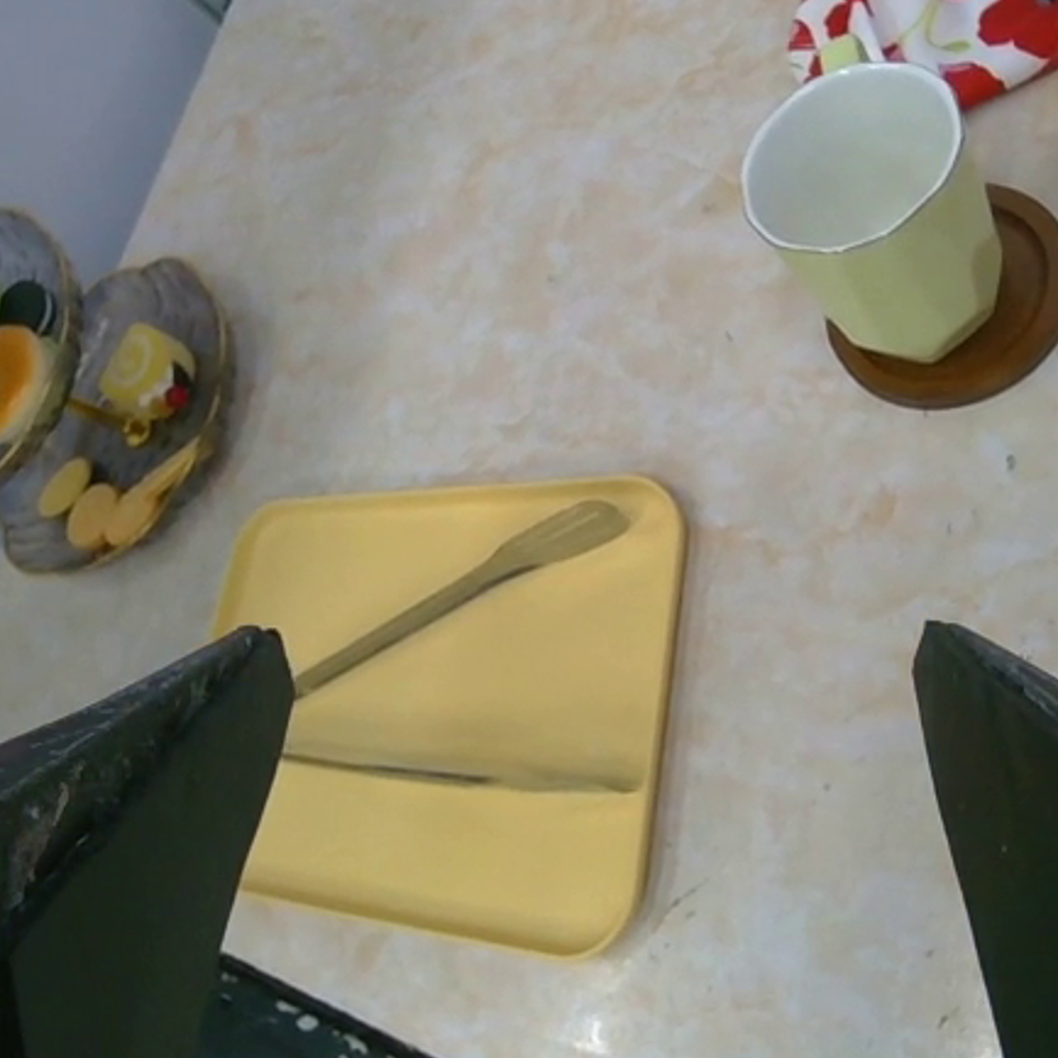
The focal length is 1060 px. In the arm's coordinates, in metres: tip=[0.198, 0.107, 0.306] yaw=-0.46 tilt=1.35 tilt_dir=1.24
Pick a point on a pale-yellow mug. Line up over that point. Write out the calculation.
Pale-yellow mug: at (824, 142)
Where the gripper would land: (1007, 862)
Gap right in the image ≈ -0.011 m
Gap up in the image ≈ 0.259 m
Image right, in the arm's axes = (cos(yaw), sin(yaw)) = (cos(-0.46), sin(-0.46)) = (0.896, -0.444)
Image up, in the arm's axes = (-sin(yaw), cos(yaw)) = (0.444, 0.896)
Move = gap right × image right + gap up × image up = -0.011 × (0.896, -0.444) + 0.259 × (0.444, 0.896) = (0.105, 0.237) m
Goal = tip + move = (0.198, 0.107) + (0.105, 0.237) = (0.303, 0.344) m
Length of the move = √(0.105² + 0.237²) = 0.259 m
Lined up already (within 0.02 m)? 0.259 ≥ 0.02, so no
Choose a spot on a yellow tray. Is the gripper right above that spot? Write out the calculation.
Yellow tray: at (524, 687)
Where the gripper would land: (1007, 862)
Gap right in the image ≈ -0.214 m
Gap up in the image ≈ 0.092 m
Image right, in the arm's axes = (cos(yaw), sin(yaw)) = (cos(-0.46), sin(-0.46)) = (0.896, -0.444)
Image up, in the arm's axes = (-sin(yaw), cos(yaw)) = (0.444, 0.896)
Move = gap right × image right + gap up × image up = -0.214 × (0.896, -0.444) + 0.092 × (0.444, 0.896) = (-0.151, 0.177) m
Goal = tip + move = (0.198, 0.107) + (-0.151, 0.177) = (0.047, 0.284) m
Length of the move = √((-0.151)² + 0.177²) = 0.233 m
Lined up (within 0.02 m)? 0.233 ≥ 0.02, so no
